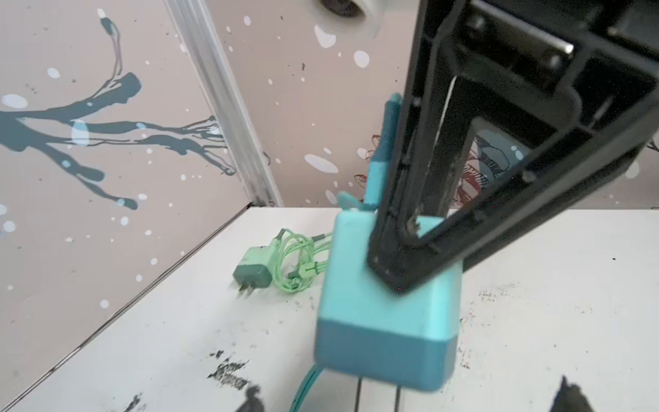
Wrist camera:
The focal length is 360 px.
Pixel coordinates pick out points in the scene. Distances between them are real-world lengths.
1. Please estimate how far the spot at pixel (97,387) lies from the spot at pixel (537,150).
Around 18.6 inches.
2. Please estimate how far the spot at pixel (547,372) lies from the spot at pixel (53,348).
Around 21.6 inches.
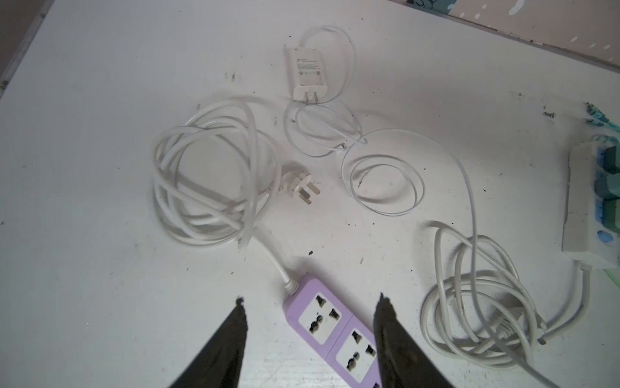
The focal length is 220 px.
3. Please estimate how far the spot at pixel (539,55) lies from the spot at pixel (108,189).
Around 29.0 inches.
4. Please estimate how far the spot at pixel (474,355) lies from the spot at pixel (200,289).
Around 13.1 inches.
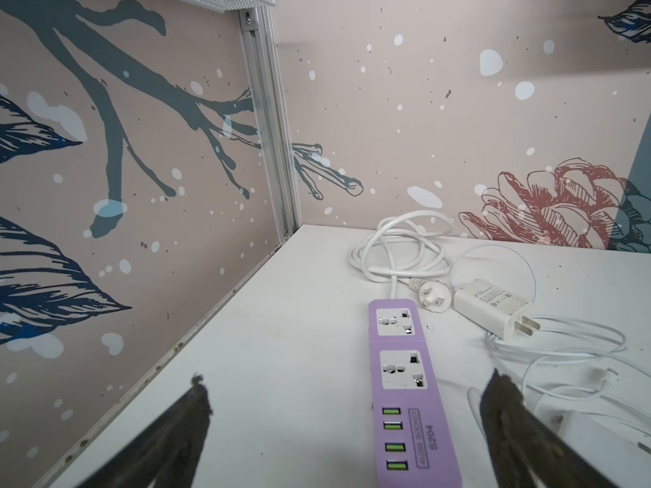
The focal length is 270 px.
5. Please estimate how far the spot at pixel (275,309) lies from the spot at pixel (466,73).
Around 16.2 inches.
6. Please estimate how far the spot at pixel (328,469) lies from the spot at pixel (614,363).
Around 10.4 inches.
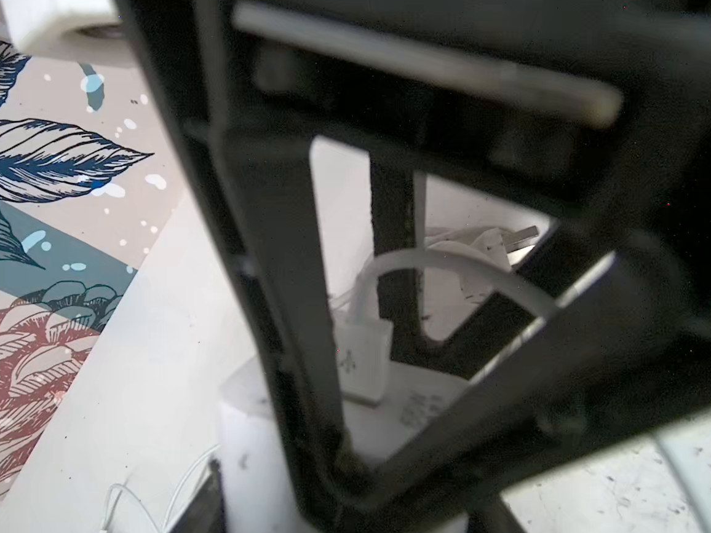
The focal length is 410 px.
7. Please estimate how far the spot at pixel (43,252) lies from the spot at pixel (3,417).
Around 7.2 inches.
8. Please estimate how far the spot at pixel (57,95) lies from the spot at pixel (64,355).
Around 11.7 inches.
